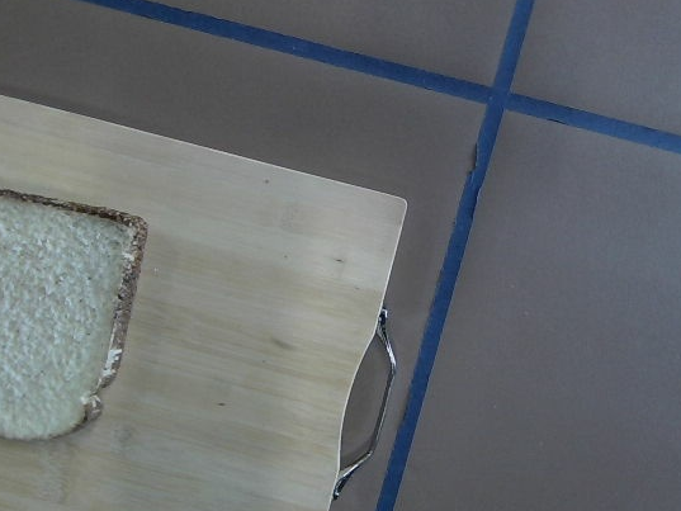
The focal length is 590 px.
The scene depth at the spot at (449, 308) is 359 millimeters.
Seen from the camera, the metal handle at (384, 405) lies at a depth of 363 millimeters.
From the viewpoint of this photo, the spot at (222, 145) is 352 millimeters away.
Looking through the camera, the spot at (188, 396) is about 352 millimeters away.
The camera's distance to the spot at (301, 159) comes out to 352 millimeters.
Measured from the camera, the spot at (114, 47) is 348 millimeters away.
